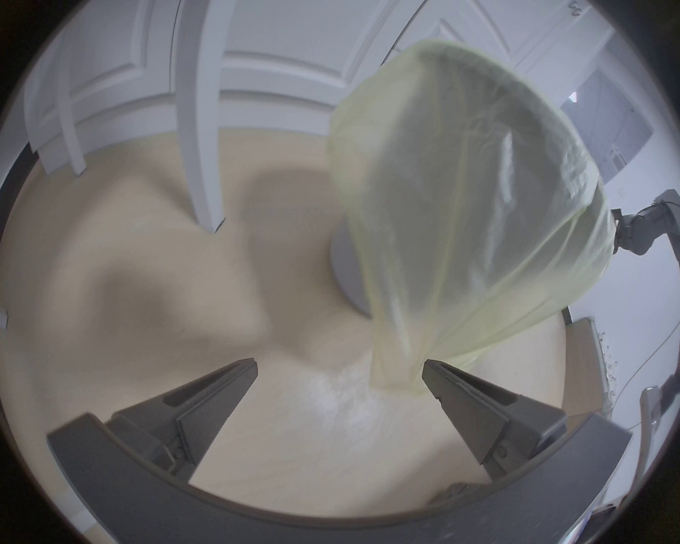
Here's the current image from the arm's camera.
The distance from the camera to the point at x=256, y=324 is 18.0 centimetres.
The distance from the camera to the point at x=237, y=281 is 18.9 centimetres.
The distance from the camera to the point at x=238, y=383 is 7.2 centimetres.
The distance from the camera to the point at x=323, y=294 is 22.6 centimetres.
